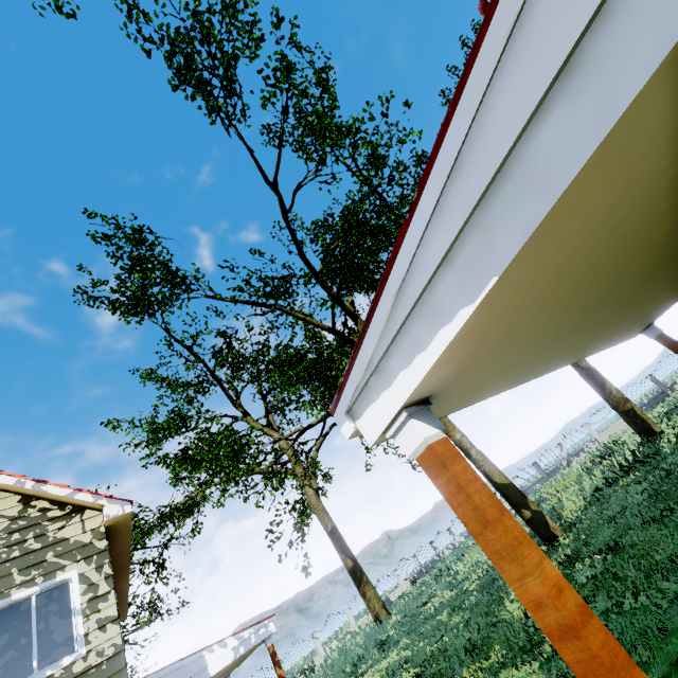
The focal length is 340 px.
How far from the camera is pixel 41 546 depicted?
6496 mm

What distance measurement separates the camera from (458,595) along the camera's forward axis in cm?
1544

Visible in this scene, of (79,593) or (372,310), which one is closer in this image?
(372,310)

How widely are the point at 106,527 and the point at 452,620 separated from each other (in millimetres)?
12105

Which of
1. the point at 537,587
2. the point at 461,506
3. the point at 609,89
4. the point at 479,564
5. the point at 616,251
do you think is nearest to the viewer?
the point at 609,89

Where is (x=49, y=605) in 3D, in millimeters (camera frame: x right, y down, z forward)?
(-5128, 4716, 6000)

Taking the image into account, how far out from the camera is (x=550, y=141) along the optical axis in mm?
989

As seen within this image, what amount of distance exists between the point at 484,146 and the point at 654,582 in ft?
26.0

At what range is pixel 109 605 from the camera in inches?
246

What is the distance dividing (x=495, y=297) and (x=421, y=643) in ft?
51.8

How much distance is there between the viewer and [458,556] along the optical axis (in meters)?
26.2

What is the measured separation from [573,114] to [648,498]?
42.4ft

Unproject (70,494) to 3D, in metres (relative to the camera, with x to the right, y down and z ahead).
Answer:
(-5.58, 3.23, 7.05)

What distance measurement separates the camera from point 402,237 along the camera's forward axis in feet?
4.63

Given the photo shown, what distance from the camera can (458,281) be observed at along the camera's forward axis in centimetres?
126

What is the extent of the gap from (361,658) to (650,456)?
16.2m

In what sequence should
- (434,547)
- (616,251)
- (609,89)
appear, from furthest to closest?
(434,547), (616,251), (609,89)

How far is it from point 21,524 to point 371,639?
780 inches

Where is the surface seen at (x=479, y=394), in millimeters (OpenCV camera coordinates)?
(923, 366, 2229)

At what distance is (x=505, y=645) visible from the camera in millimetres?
7117

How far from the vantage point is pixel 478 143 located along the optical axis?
3.74 feet

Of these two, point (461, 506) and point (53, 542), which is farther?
point (53, 542)
